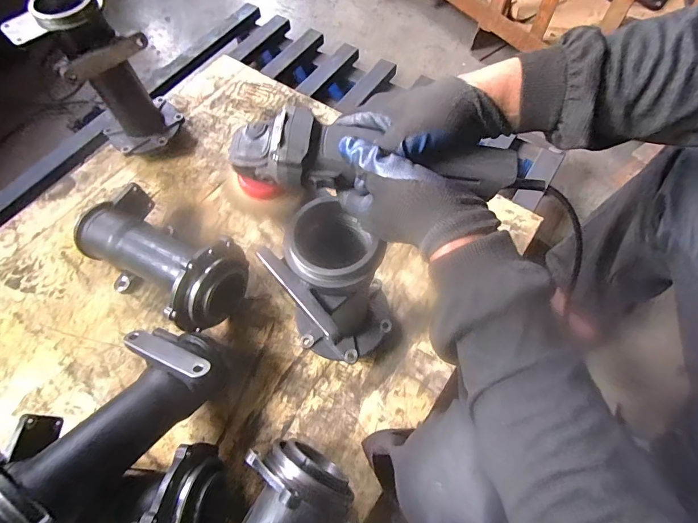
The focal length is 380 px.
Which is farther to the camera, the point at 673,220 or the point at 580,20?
the point at 580,20

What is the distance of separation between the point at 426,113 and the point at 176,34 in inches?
46.66

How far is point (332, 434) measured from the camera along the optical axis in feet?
1.958

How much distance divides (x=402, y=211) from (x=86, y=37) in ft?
2.141

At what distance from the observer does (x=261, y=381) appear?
2.064 ft

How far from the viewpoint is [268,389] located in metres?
0.625

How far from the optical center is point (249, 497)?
547mm

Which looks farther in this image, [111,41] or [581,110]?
[111,41]

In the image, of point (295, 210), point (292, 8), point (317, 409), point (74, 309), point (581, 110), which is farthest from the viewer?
point (292, 8)

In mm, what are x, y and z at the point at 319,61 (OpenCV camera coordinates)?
(-81, -542, 1019)

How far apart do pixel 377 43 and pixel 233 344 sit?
1.000 metres

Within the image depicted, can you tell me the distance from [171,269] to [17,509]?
0.332 meters

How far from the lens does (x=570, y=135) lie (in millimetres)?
323

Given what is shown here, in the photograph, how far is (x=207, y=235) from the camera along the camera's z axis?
0.776 m

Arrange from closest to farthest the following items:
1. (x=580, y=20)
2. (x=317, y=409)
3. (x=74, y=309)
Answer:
(x=317, y=409) < (x=74, y=309) < (x=580, y=20)

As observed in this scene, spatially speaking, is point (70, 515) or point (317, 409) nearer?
point (70, 515)

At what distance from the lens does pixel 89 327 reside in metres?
0.664

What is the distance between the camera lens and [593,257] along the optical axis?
635 mm

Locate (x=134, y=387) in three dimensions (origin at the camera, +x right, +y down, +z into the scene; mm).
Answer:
(-289, 170, 508)

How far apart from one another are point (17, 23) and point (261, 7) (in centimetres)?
90.1

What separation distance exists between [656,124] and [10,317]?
94.8cm

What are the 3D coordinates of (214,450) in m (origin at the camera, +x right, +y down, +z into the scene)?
(-0.188, 0.264, 0.525)

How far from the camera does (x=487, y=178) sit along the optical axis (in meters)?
0.350
